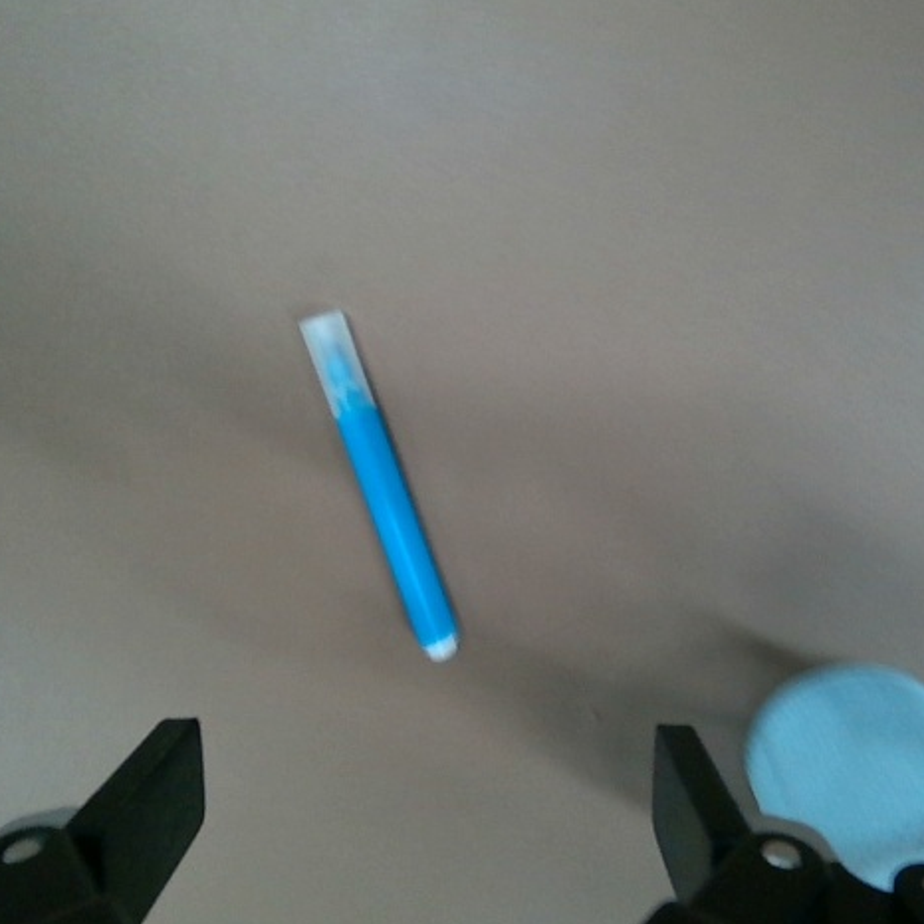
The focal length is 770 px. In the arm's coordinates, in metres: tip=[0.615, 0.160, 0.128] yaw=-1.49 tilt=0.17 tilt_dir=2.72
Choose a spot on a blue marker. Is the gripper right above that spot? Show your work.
Blue marker: pixel (330, 340)
Spot straight below the gripper: (482, 531)
Offset right in the image: about -0.052 m
Offset up in the image: about 0.072 m
Image right, in the arm's axes = (cos(yaw), sin(yaw)) = (cos(-1.49), sin(-1.49)) = (0.081, -0.997)
Image up, in the arm's axes = (-sin(yaw), cos(yaw)) = (0.997, 0.081)
Move = offset right * image right + offset up * image up = -0.052 * (0.081, -0.997) + 0.072 * (0.997, 0.081) = (0.068, 0.058) m
Target = tip + move = (0.615, 0.160) + (0.068, 0.058) = (0.683, 0.218) m
Distance to move = sqrt(0.068^2 + 0.058^2) = 0.089 m
Lined up (within 0.02 m)? 0.089 >= 0.02, so no
